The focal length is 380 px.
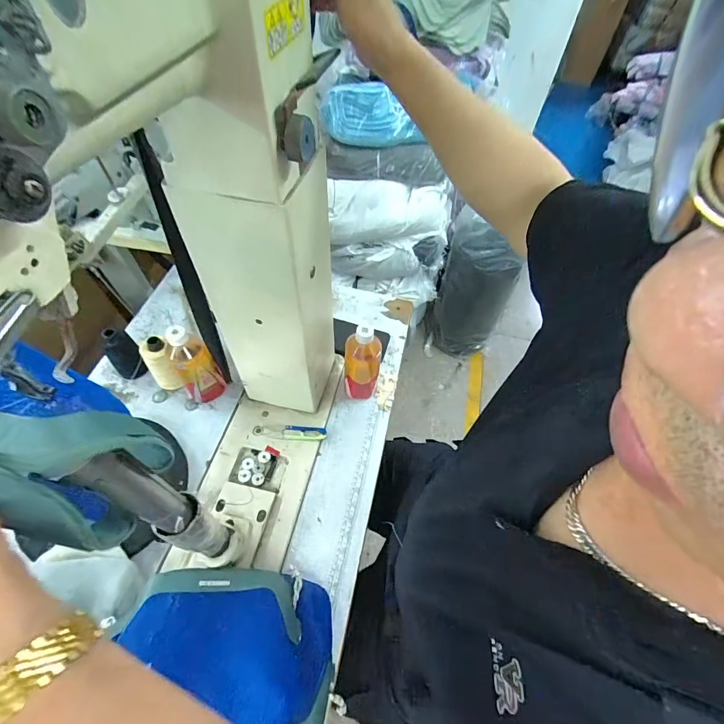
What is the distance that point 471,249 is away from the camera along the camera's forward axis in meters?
1.26

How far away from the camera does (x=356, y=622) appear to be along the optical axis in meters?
0.63

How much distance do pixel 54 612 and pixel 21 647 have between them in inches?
0.76

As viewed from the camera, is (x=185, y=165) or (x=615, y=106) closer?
(x=185, y=165)

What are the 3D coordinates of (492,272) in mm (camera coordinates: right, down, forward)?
(456, -313, 1311)

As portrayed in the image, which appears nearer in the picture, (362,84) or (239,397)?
(239,397)

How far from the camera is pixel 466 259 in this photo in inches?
50.43

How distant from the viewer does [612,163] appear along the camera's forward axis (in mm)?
2030

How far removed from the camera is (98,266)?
1140 mm

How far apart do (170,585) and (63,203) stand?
0.77m

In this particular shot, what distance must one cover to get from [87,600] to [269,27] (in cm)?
69.2

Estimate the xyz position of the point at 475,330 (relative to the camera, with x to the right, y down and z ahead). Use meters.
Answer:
(0.485, -0.135, 1.605)

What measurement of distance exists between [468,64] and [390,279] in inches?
27.20

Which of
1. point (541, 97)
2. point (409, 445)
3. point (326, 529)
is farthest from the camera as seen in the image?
point (541, 97)

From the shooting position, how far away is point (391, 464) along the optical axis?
834 mm

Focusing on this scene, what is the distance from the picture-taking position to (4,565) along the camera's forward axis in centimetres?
19.1

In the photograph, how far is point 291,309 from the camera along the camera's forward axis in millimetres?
518

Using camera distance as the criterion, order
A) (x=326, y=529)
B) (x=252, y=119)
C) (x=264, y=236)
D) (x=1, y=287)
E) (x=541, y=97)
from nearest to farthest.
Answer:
(x=1, y=287), (x=252, y=119), (x=264, y=236), (x=326, y=529), (x=541, y=97)

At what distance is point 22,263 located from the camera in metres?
0.18

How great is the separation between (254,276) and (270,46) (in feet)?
0.78

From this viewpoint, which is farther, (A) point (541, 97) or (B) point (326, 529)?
(A) point (541, 97)

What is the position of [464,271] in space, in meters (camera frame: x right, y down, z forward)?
(0.362, -0.320, 1.328)

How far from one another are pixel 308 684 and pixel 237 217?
575mm
